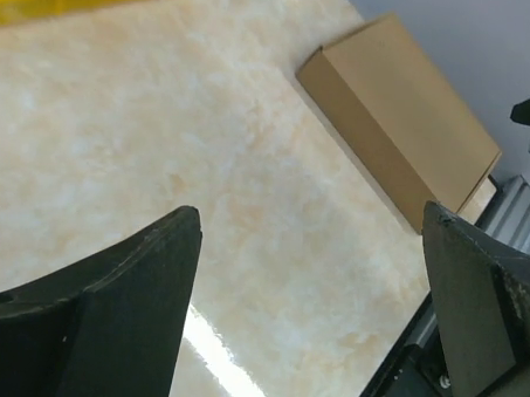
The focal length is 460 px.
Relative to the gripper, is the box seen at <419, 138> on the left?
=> nope
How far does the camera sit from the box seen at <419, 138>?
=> 22.6 in
